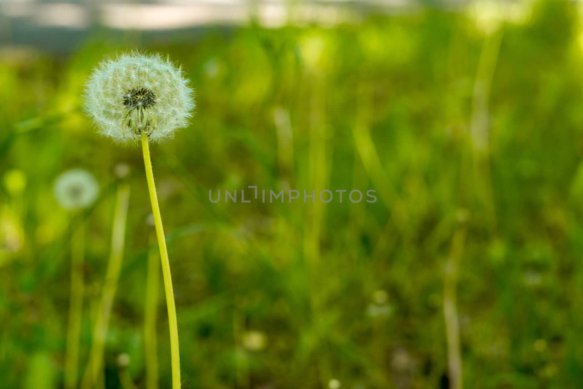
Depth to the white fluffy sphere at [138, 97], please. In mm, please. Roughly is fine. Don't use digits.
Three hundred ninety-nine millimetres

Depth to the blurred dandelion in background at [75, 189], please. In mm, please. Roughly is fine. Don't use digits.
Six hundred sixty-eight millimetres

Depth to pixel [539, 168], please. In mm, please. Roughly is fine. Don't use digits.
Eight hundred ninety-three millimetres

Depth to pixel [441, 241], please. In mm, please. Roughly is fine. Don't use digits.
Eight hundred three millimetres

